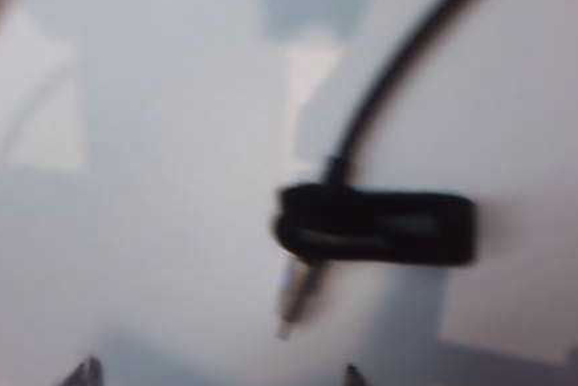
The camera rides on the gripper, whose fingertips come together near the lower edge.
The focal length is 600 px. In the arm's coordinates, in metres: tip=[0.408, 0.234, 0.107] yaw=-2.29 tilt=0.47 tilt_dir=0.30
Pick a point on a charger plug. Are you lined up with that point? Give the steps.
Charger plug: pixel (296, 303)
Spot straight below the gripper: (328, 240)
Error right in the picture ~ -0.010 m
Error up in the picture ~ -0.025 m
Picture right, in the arm's axes = (cos(yaw), sin(yaw)) = (cos(-2.29), sin(-2.29)) = (-0.659, -0.752)
Picture up, in the arm's axes = (-sin(yaw), cos(yaw)) = (0.752, -0.659)
Move = error right * picture right + error up * picture up = -0.010 * (-0.659, -0.752) + (-0.025) * (0.752, -0.659) = (-0.012, 0.024) m
Target = tip + move = (0.408, 0.234) + (-0.012, 0.024) = (0.396, 0.258) m
Distance to move = sqrt((-0.012)**2 + 0.024**2) = 0.027 m
Lined up (within 0.02 m)? 0.027 >= 0.02, so no
